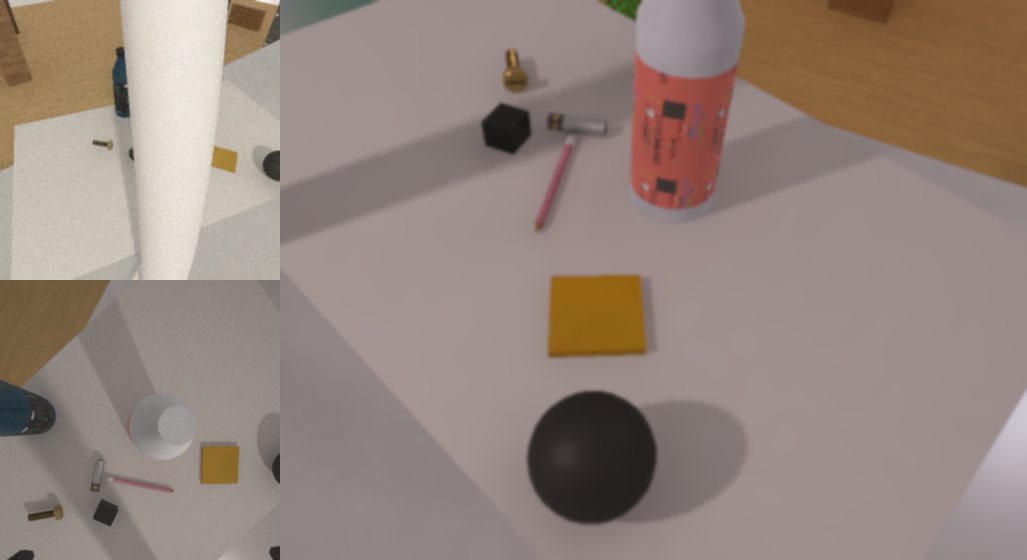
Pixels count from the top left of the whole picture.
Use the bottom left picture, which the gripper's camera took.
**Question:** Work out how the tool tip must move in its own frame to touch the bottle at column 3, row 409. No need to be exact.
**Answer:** Left: 14 cm, up: 2 cm, forward: 15 cm

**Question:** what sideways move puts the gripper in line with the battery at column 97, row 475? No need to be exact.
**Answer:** Left: 8 cm

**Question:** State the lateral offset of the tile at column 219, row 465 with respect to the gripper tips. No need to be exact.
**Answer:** Right: 12 cm

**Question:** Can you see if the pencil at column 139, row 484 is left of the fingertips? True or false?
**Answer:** True

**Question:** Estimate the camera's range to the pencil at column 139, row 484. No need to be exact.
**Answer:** Around 40 cm

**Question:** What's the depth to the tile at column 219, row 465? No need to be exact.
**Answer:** Around 41 cm

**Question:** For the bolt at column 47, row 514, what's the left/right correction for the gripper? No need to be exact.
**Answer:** Left: 15 cm

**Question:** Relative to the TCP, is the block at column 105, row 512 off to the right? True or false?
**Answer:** False

